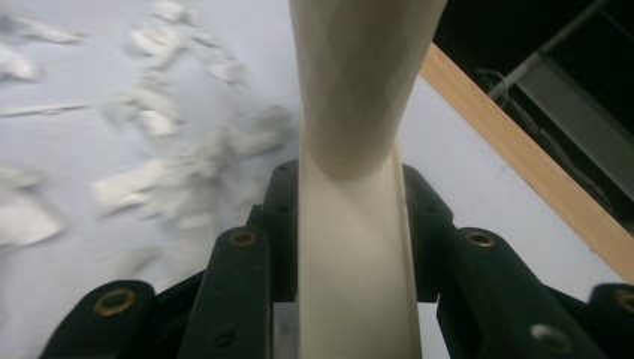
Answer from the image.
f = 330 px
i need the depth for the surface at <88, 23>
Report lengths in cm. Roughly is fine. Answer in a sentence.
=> The surface at <88, 23> appears at a camera distance of 17 cm.
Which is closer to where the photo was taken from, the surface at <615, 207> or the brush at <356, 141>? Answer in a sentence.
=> Of the two, the surface at <615, 207> and the brush at <356, 141>, the one nearest the camera is the brush at <356, 141>.
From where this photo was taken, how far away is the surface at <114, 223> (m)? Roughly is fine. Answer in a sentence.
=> Measured from the camera, the surface at <114, 223> is 0.12 m away.
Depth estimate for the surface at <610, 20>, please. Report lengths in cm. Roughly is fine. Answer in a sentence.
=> Seen from the camera, the surface at <610, 20> lies at a depth of 106 cm.
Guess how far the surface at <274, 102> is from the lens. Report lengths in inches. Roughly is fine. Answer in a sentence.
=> Seen from the camera, the surface at <274, 102> lies at a depth of 7 in.
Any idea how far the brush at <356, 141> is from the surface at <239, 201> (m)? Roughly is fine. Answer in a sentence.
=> The actual distance between the brush at <356, 141> and the surface at <239, 201> is close to 0.08 m.
